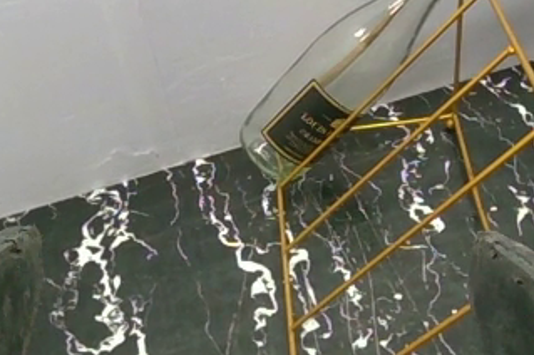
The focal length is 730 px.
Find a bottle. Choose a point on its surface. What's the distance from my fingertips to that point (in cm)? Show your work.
Where the fingertips would meet: pixel (251, 247), depth ≈ 14.9 cm
Bottle: pixel (357, 52), depth ≈ 65.0 cm
Ahead = object depth - fingertip depth = 65.0 - 14.9 = 50.1 cm
Right of the fingertips ≈ 8.7 cm
Down from the fingertips ≈ -11.5 cm
Distance = √(ahead² + right² + down²) = √(50.1² + 8.7² + (-11.5)²) = 52.1 cm
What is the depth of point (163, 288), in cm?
67.3
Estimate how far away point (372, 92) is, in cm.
67.3
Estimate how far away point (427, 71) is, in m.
0.82
